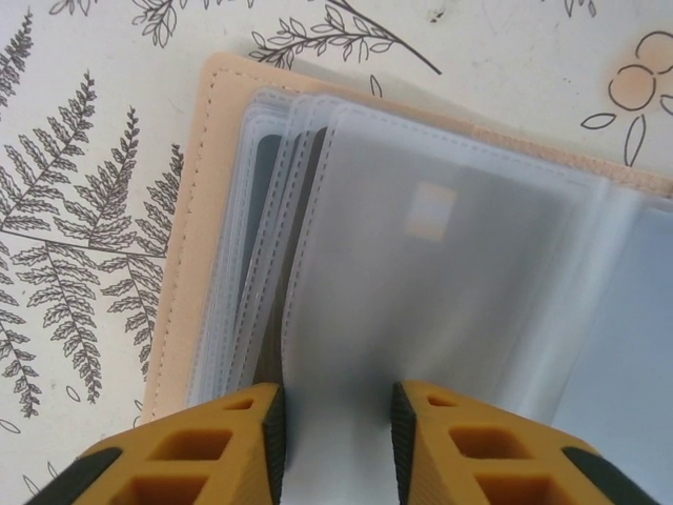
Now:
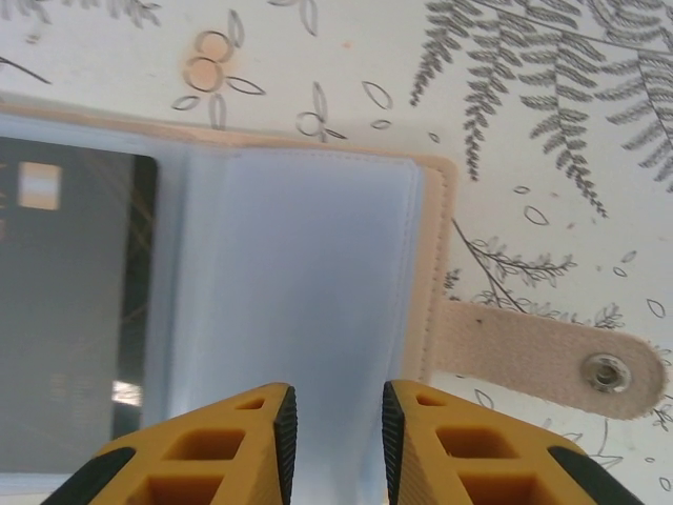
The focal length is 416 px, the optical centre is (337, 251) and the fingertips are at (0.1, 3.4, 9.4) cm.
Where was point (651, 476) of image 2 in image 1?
out of view
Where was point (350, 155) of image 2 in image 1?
out of view
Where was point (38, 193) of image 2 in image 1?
[425, 220]
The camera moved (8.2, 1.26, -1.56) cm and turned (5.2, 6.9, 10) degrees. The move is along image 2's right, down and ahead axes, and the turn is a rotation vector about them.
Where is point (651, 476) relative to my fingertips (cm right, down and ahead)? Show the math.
Same point in image 1: out of view, so can't triangulate
Depth ≈ 13.9 cm
Right of the camera = (x - centre x) * depth / focal length = (651 - 337) * 13.9 / 416 = 10.5 cm
Down from the camera = (y - centre y) * depth / focal length = (476 - 251) * 13.9 / 416 = 7.5 cm
From the fingertips = (right, down, depth) - fingertips = (10.5, 7.5, 13.9) - (0.1, 3.4, 9.4) = (10.4, 4.1, 4.5) cm
Would the fingertips close on that exact spot? no
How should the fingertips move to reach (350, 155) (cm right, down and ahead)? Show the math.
Same point in image 1: out of view, so can't triangulate
Depth ≈ 10.6 cm
Right of the camera = (x - centre x) * depth / focal length = (350 - 337) * 10.6 / 416 = 0.3 cm
Down from the camera = (y - centre y) * depth / focal length = (155 - 251) * 10.6 / 416 = -2.4 cm
From the fingertips = (right, down, depth) - fingertips = (0.3, -2.4, 10.6) - (0.1, 3.4, 9.4) = (0.2, -5.8, 1.2) cm
Would the fingertips close on that exact spot? no
